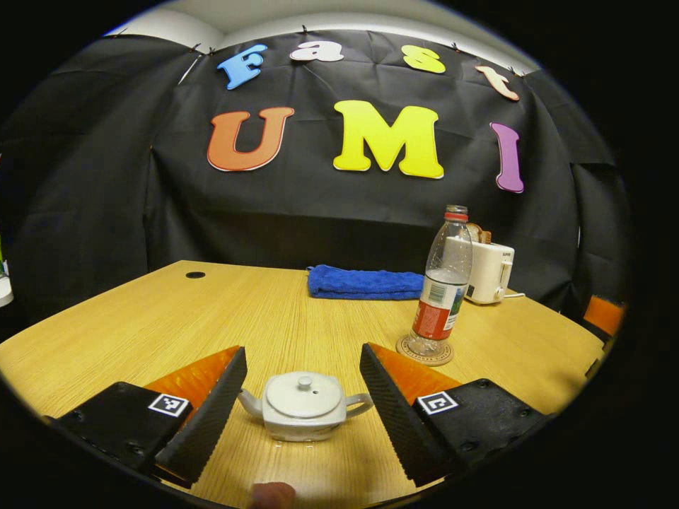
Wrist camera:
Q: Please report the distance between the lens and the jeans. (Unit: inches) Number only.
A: Not found.
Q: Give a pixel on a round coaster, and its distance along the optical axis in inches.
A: 432,361, 10.0 in
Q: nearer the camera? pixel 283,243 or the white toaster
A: white toaster
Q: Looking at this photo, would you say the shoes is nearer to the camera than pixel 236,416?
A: Not found.
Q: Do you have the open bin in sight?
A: No.
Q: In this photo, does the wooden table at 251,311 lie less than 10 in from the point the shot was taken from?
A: No.
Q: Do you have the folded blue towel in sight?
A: Yes.
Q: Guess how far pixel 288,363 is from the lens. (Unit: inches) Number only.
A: 9.5
